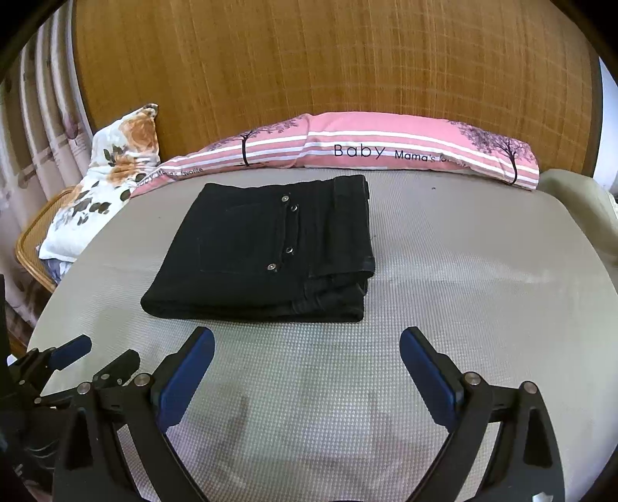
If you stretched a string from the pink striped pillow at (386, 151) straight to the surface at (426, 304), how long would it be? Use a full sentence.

The surface at (426, 304) lies at a distance from the pink striped pillow at (386, 151) of about 0.298 m.

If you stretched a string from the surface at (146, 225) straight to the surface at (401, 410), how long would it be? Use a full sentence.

The surface at (401, 410) lies at a distance from the surface at (146, 225) of about 0.528 m.

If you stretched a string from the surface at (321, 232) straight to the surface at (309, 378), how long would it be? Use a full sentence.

The surface at (309, 378) lies at a distance from the surface at (321, 232) of about 0.142 m.

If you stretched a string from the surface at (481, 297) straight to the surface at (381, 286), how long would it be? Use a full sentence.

The surface at (381, 286) lies at a distance from the surface at (481, 297) of about 0.119 m.

